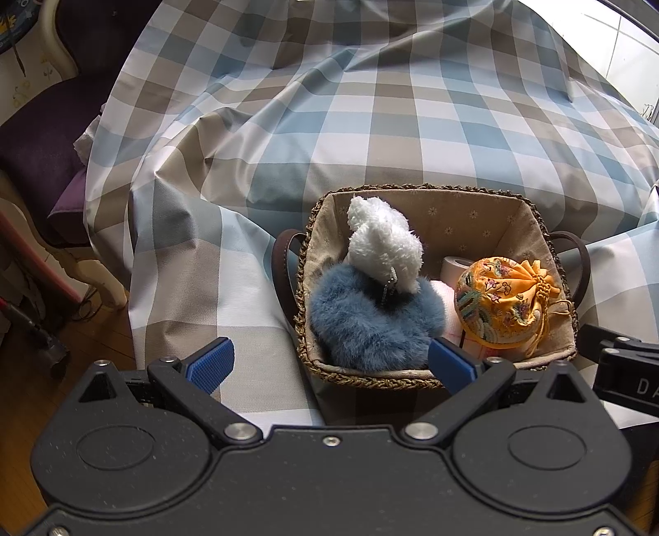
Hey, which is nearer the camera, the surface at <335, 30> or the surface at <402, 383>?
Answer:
the surface at <402, 383>
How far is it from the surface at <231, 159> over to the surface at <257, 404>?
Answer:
27.1 centimetres
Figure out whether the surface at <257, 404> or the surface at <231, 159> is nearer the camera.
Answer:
the surface at <257, 404>
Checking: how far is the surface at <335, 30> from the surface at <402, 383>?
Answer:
69.0 centimetres
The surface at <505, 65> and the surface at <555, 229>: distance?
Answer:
42.6 centimetres
